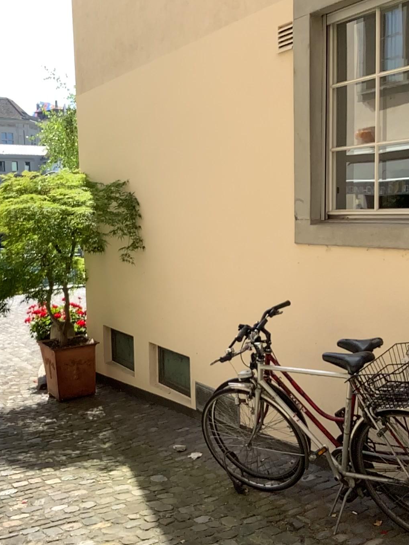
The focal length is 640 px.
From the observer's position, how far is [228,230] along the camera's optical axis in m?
4.77

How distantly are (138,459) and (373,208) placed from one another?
2.33 metres

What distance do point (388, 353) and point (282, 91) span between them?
6.08ft

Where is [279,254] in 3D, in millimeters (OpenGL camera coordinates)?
(505, 124, -4342)

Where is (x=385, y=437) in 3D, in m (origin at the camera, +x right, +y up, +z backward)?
(0.97, -0.89, -3.50)

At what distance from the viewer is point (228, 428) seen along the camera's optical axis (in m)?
4.63

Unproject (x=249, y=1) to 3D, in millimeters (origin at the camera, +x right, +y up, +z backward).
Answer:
(306, 1849, -4392)

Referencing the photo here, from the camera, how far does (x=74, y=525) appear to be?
343 centimetres

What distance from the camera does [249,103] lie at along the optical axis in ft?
14.7

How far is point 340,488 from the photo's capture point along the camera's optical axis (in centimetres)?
357

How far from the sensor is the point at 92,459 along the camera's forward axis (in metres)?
4.49

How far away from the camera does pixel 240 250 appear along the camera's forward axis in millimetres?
4670

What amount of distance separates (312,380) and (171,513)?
1233mm

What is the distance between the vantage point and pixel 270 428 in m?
4.53

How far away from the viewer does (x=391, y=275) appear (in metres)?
3.54

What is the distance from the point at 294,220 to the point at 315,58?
1021 mm
